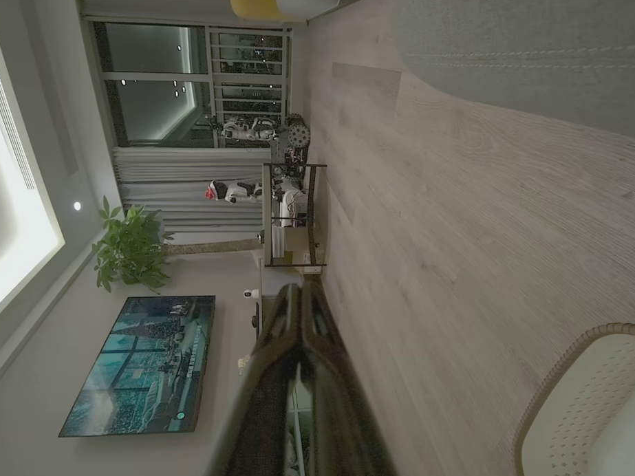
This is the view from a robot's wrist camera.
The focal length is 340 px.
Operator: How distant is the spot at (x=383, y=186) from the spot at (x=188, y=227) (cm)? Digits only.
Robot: 310.2
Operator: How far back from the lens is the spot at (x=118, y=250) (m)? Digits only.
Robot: 3.017
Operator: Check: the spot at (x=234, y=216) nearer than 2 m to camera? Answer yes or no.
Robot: No.
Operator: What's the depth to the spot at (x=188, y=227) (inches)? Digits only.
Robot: 153.5
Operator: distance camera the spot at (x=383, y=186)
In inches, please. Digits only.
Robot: 53.3
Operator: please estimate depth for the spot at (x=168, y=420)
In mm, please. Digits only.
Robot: 1850
